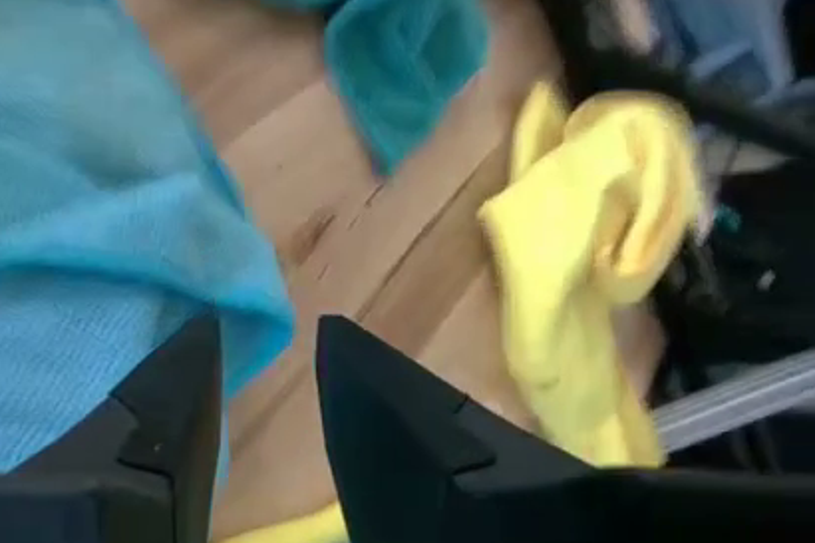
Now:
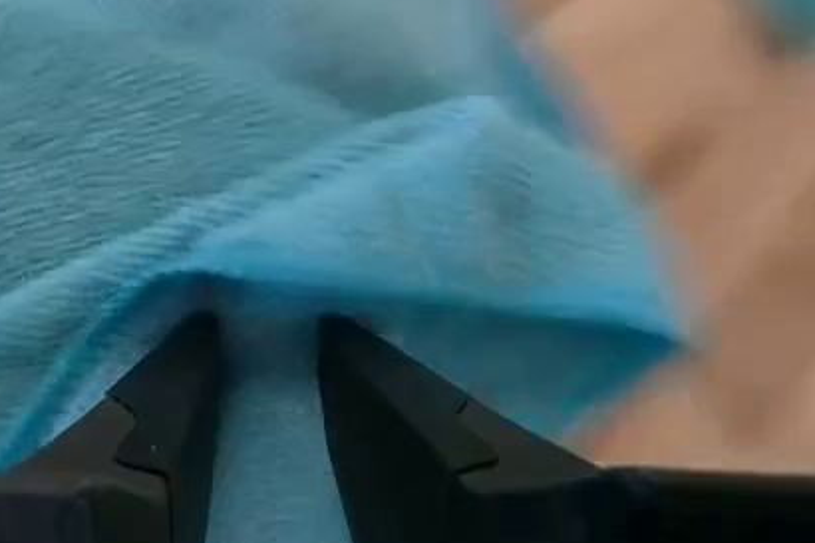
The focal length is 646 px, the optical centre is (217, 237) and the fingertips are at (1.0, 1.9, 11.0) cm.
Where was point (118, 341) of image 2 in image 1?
out of view
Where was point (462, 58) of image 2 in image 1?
[173, 159]
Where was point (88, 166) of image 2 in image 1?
out of view
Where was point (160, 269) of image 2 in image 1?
out of view
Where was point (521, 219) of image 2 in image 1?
[211, 246]
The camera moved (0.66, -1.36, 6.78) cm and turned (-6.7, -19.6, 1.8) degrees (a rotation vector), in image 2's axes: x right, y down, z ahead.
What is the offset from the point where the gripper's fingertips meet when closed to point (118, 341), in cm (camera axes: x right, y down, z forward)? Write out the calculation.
Match in image 1: out of view, so can't triangulate
Depth by eye: about 9.6 cm
Right of the camera = (x - centre x) * depth / focal length = (118 - 217) * 9.6 / 646 = -1.5 cm
Down from the camera = (y - centre y) * depth / focal length = (341 - 237) * 9.6 / 646 = 1.5 cm
From the fingertips = (right, down, depth) - fingertips = (-1.5, 1.5, 9.6) - (1.0, 1.9, 11.0) = (-2.5, -0.4, -1.4) cm
Between the fingers? maybe
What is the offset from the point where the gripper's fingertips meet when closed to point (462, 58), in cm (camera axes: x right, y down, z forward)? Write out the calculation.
Match in image 1: (173, 159)
Lens distortion: small
With the camera's turn undone = (173, 159) rotated by (6.7, 19.6, -1.8) degrees = (396, 74)
Shift in x = 396 - 462 = -66 px
Pixels from centre = 396 - 217 = 179 px
Depth = (focal length * move right - pixels from centre * move ahead) / shift = (646 * 0.66 - 179 * 6.78) / (-66) = (426.36 - 1213.62) / (-66) = -787.26 / (-66) = 11.9 cm
Right of the camera = (x - centre x) * depth / focal length = (462 - 217) * 11.9 / 646 = 4.5 cm
Down from the camera = (y - centre y) * depth / focal length = (58 - 237) * 11.9 / 646 = -3.3 cm
From the fingertips = (right, down, depth) - fingertips = (4.5, -3.3, 11.9) - (1.0, 1.9, 11.0) = (3.5, -5.2, 0.9) cm
Between the fingers? no
